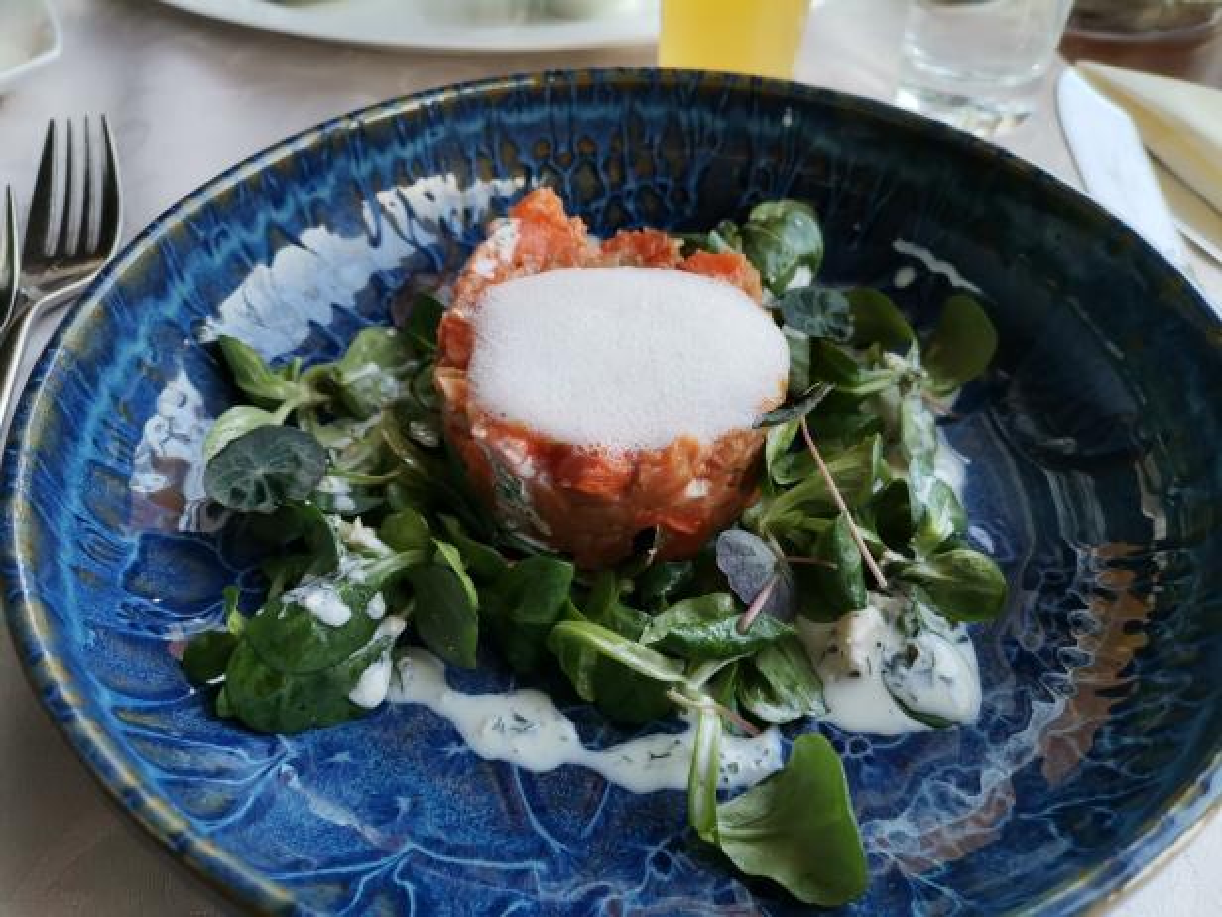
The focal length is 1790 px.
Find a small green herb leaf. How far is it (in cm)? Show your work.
Pixel: (294, 691)
Edges: (217, 701), (389, 648)
Size in pixels = sqrt((389 - 217)^2 + (701 - 648)^2) = 180 px
Physical size: about 3.7 cm
Distance from the camera = focal length * physical size / size in pixels = 1790 * 3.7 / 180 = 36.8 cm
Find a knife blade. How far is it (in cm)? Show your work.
Pixel: (1115, 165)
Edges: (1062, 74), (1183, 270)
Size in pixels = sqrt((1183 - 1062)^2 + (270 - 74)^2) = 230 px
Physical size: about 7.0 cm
Distance from the camera = focal length * physical size / size in pixels = 1790 * 7.0 / 230 = 54.5 cm
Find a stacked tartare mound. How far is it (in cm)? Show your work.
Pixel: (608, 384)
Edges: (477, 249), (731, 523)
Size in pixels = sqrt((731 - 477)^2 + (523 - 249)^2) = 374 px
Physical size: about 8.6 cm
Distance from the camera = focal length * physical size / size in pixels = 1790 * 8.6 / 374 = 41.2 cm
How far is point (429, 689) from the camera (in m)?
0.393
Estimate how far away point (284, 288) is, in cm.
45.6
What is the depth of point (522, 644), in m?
0.394
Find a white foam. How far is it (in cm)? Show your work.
Pixel: (623, 356)
Edges: (477, 348), (786, 364)
Size in pixels = sqrt((786 - 477)^2 + (364 - 348)^2) = 309 px
Physical size: about 7.2 cm
Distance from the camera = focal length * physical size / size in pixels = 1790 * 7.2 / 309 = 41.7 cm
